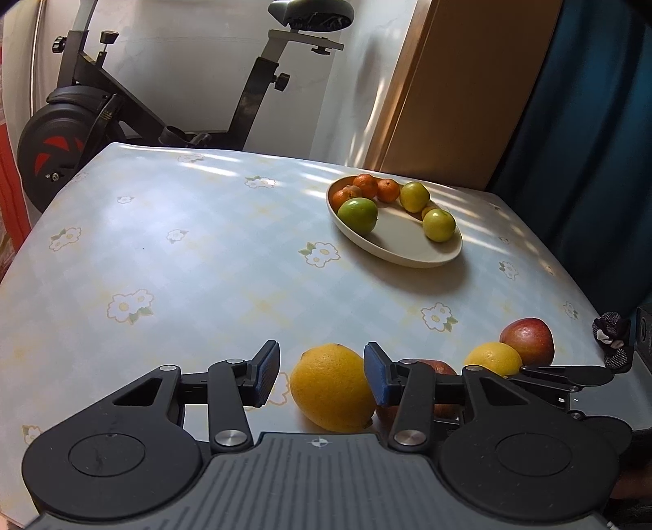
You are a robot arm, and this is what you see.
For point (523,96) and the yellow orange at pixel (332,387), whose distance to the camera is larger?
Point (523,96), by depth.
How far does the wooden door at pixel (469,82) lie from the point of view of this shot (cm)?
Depth: 46.7 cm.
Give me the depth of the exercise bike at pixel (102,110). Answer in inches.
It's roughly 22.9 in from the lens.
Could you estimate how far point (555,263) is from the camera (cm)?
Depth: 49.5 cm.
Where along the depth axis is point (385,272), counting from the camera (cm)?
Point (385,272) sits about 34.6 cm away.
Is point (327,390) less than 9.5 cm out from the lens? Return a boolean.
False
